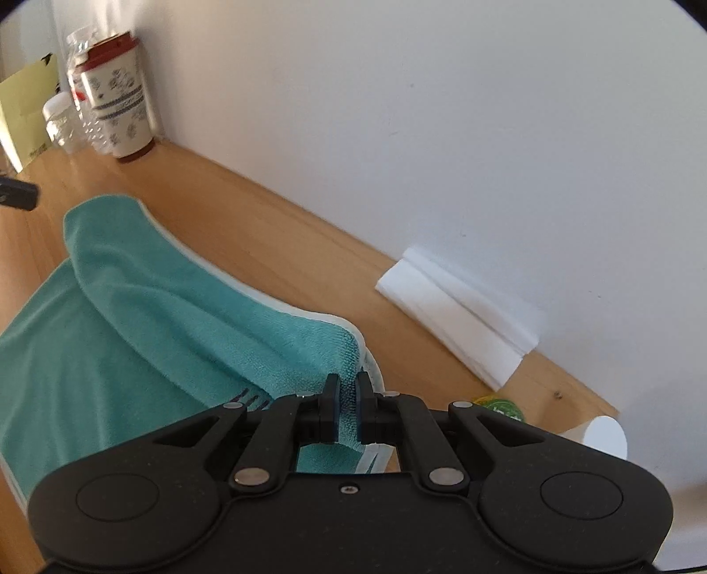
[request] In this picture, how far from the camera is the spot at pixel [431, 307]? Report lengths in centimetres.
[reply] I'd say 24.6 cm.
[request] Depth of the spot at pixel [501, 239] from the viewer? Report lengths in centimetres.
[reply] Roughly 19.9 cm.
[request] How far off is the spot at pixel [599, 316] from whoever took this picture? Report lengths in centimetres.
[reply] Approximately 17.9 cm.
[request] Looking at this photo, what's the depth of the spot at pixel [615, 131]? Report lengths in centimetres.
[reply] I'd estimate 10.5 cm.
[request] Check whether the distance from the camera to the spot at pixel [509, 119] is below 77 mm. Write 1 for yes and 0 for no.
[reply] 0
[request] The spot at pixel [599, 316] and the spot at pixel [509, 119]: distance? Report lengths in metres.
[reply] Somewhere around 0.140 m.
